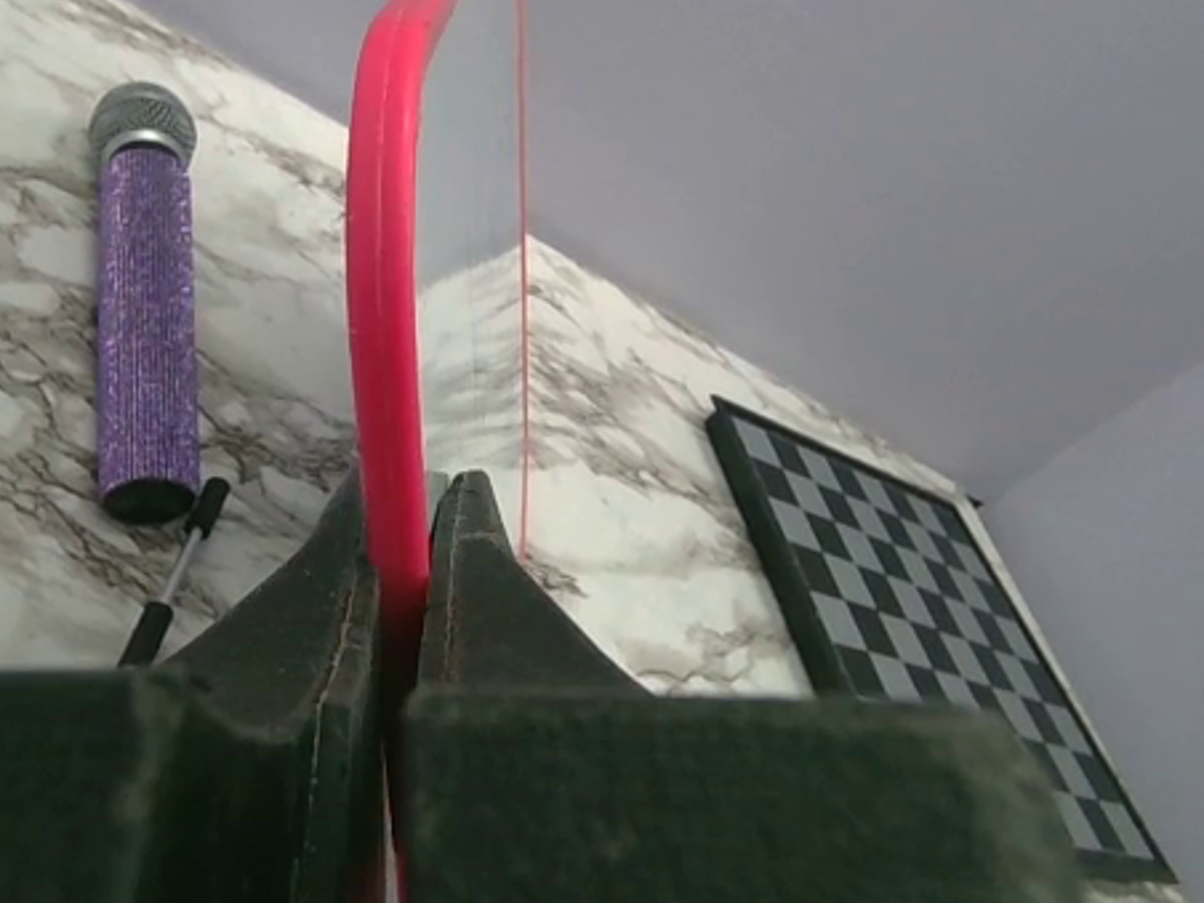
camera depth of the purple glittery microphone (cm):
48.6
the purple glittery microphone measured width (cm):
3.8
